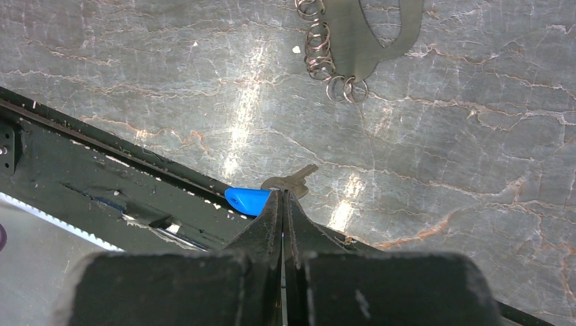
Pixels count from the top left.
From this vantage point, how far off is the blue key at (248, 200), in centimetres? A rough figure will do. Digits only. 16
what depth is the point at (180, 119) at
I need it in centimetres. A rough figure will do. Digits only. 30
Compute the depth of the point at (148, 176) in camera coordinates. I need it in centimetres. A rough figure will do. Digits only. 33
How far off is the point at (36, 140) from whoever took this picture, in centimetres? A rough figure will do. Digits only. 35
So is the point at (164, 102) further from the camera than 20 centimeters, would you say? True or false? True.
